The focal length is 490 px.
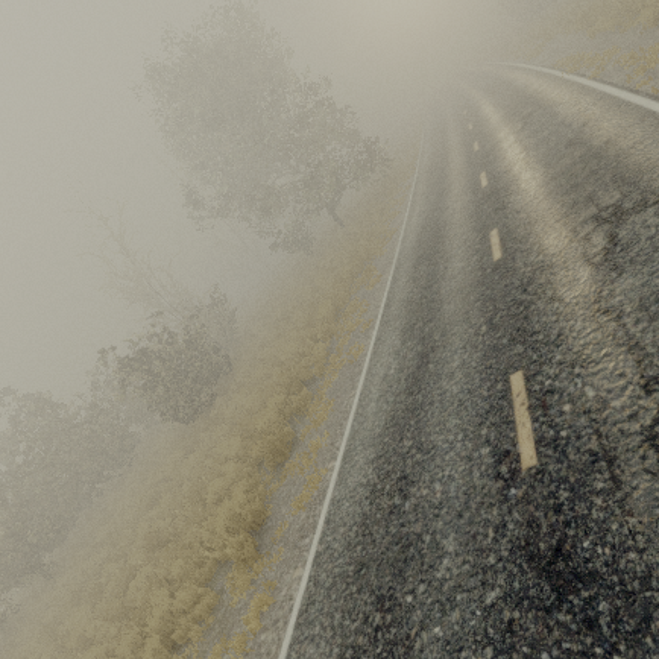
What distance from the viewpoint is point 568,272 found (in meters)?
6.60

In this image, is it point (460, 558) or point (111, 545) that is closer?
point (460, 558)

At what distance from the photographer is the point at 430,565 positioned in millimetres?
4913

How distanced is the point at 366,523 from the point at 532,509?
8.40 ft

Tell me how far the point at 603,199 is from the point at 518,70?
66.8 feet

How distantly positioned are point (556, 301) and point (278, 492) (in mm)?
6461

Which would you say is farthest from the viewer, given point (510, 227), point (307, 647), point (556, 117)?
point (556, 117)

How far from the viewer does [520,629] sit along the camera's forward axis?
3.72 meters

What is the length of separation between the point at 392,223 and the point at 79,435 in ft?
59.9

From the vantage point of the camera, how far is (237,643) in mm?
7022

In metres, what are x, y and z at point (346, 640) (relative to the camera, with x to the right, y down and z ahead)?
(0.20, 3.18, 5.21)

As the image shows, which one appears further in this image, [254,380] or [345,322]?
[254,380]

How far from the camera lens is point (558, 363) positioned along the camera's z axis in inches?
214

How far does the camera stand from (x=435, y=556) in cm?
494

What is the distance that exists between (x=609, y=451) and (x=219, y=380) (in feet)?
72.2

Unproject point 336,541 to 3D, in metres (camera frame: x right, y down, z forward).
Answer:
(0.12, 2.81, 6.70)

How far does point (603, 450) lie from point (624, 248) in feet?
10.2

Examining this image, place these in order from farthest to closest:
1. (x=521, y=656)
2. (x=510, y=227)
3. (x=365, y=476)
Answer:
(x=510, y=227)
(x=365, y=476)
(x=521, y=656)

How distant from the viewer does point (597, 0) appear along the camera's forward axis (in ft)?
60.7

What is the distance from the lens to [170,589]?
1021cm

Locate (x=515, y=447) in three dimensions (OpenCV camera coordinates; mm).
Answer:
(1968, 1225, 5063)

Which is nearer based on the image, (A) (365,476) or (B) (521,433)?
(B) (521,433)

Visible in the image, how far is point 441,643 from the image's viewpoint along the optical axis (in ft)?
13.8
